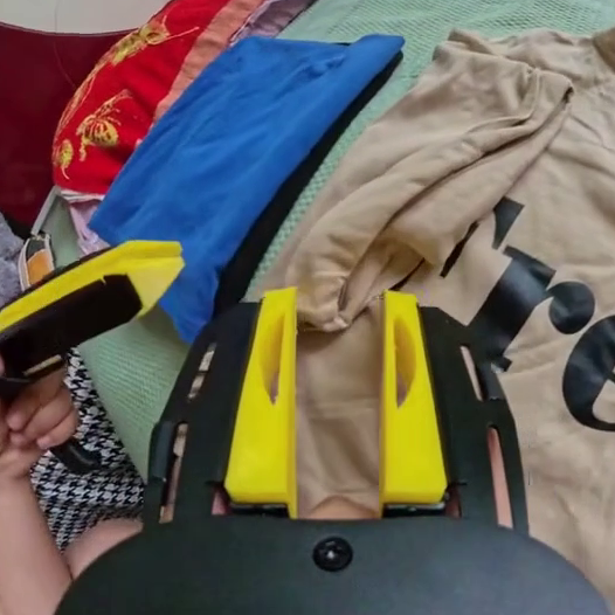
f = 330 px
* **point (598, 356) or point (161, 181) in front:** Point (598, 356)
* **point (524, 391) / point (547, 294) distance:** 5.1 cm
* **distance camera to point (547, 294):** 13.5 cm
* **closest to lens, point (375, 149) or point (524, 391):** Point (524, 391)
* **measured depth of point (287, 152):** 22.7 cm
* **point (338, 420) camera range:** 18.1 cm
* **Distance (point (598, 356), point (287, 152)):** 23.6 cm
